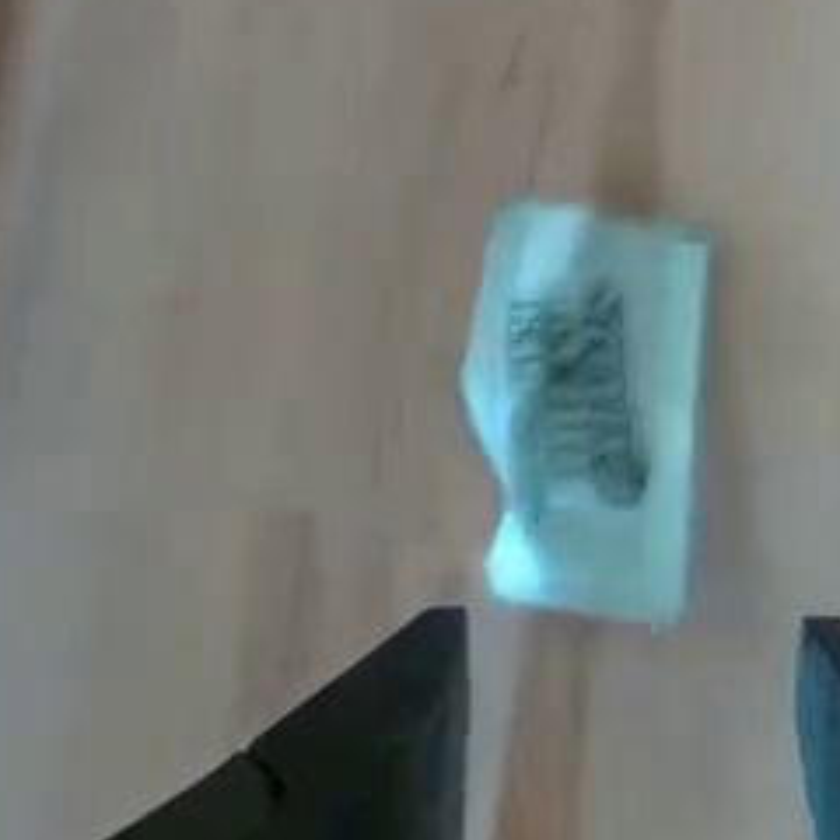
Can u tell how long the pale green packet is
Best guess, 6.3 cm.
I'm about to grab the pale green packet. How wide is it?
Maybe 3.6 cm.
